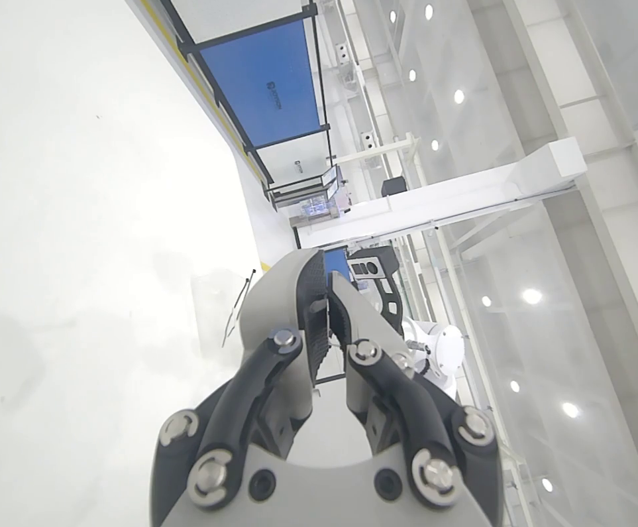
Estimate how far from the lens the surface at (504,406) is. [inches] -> That's 155.5 in.
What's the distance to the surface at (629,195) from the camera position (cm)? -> Looks like 215.7 cm.
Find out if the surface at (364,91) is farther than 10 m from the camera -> Nope.
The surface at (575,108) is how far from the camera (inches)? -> The surface at (575,108) sits about 90.5 in away.
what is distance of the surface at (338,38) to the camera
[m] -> Estimated at 4.297 m.
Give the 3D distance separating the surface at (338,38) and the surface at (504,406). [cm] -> Just about 552.2 cm.
